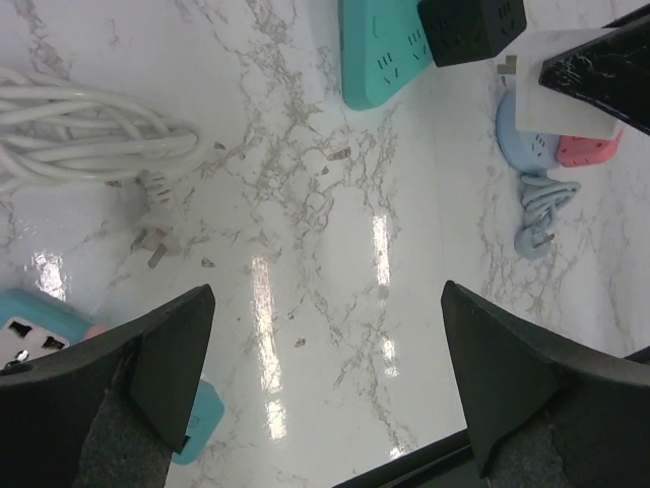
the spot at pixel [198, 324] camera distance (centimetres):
13.2
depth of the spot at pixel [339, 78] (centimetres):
35.3
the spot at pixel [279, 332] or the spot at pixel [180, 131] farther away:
spot at pixel [279, 332]
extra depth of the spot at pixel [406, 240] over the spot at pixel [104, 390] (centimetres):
31.4
